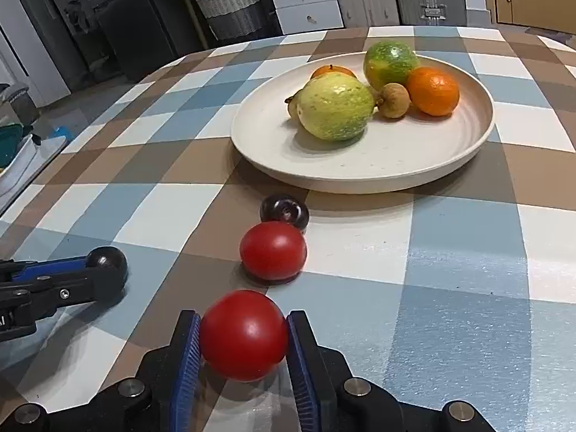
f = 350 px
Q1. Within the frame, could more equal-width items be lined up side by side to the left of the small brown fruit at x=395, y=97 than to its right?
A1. yes

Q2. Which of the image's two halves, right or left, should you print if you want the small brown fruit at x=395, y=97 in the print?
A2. right

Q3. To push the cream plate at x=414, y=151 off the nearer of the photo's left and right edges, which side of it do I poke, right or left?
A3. left

